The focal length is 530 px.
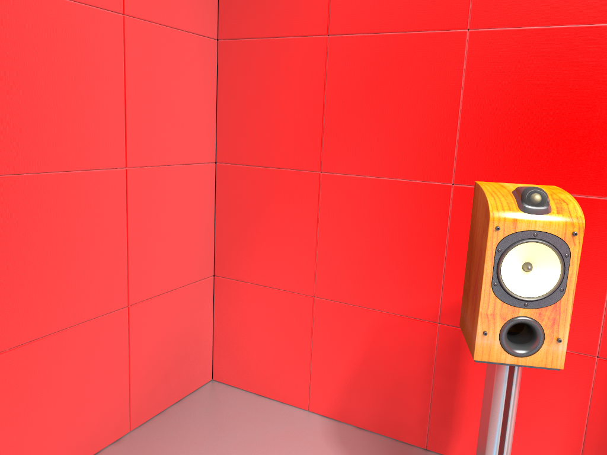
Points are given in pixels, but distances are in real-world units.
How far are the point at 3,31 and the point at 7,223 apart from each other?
0.51 meters

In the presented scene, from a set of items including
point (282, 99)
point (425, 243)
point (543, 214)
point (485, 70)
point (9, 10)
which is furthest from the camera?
point (282, 99)

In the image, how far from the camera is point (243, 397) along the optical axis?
228 centimetres

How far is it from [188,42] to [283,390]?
1.46 m

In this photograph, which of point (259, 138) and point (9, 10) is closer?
point (9, 10)

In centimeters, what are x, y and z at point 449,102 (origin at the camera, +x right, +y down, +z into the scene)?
(49, -42, 175)

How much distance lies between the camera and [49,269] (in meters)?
1.59

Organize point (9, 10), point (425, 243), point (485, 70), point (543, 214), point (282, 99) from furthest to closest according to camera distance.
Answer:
point (282, 99)
point (425, 243)
point (485, 70)
point (9, 10)
point (543, 214)

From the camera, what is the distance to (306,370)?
2.17 meters

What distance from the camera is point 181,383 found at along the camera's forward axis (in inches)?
87.7

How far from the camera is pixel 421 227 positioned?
1.86m

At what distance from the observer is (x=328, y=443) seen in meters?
1.98

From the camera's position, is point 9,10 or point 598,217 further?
point 598,217

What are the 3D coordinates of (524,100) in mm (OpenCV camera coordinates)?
(691, -397, 1642)

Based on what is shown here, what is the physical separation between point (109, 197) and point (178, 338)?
2.31 feet

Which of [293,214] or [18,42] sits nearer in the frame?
[18,42]

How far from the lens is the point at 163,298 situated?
2060mm

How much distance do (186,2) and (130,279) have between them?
1047 millimetres

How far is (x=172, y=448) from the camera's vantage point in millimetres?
1907

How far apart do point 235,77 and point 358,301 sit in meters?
1.02

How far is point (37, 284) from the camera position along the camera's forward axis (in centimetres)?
156

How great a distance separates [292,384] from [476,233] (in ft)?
3.95

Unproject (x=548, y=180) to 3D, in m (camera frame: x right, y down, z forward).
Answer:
(0.77, -0.15, 1.64)
